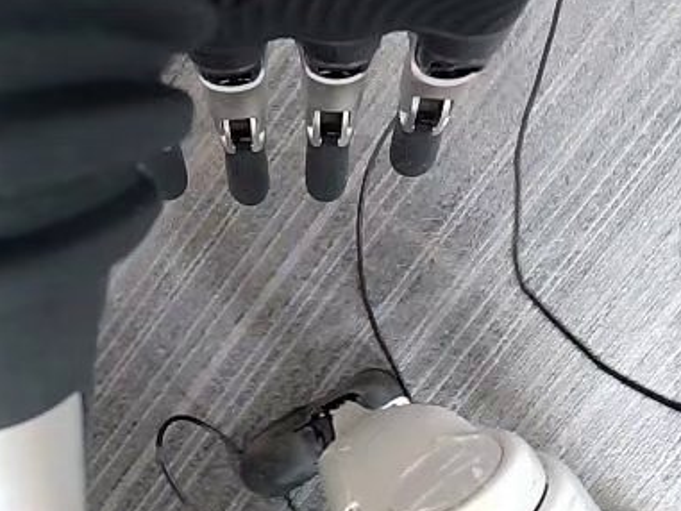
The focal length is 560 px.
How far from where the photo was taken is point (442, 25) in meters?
0.094

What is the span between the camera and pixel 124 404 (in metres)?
0.566

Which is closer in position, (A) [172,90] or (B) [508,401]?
(A) [172,90]

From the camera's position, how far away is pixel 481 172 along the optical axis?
1.862 ft

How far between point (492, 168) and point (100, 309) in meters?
0.543

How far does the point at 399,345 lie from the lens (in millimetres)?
567

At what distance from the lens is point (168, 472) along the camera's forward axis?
567 mm

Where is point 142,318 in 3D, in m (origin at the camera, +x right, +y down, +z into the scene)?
(-0.206, 0.066, 0.564)

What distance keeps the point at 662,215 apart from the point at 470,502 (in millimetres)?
430

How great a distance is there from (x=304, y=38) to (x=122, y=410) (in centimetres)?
56.1

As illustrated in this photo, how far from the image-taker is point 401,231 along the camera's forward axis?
1.855 ft

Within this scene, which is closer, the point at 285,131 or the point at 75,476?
the point at 75,476

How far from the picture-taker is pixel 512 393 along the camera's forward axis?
0.572 metres

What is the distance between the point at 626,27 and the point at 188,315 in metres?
0.498

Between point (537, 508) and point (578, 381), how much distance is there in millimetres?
350

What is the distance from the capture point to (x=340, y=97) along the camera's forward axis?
0.552ft

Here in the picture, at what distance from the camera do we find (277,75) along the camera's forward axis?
1.838 feet

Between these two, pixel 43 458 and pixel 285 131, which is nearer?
pixel 43 458

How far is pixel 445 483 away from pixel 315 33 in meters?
0.233

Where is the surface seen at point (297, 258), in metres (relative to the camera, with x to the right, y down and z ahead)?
(-0.043, 0.003, 0.563)

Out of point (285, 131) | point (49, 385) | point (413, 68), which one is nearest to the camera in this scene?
point (49, 385)

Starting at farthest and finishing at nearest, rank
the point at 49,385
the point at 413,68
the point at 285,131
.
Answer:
the point at 285,131 > the point at 413,68 > the point at 49,385

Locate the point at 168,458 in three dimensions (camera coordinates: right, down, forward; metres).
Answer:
(-0.179, 0.212, 0.566)
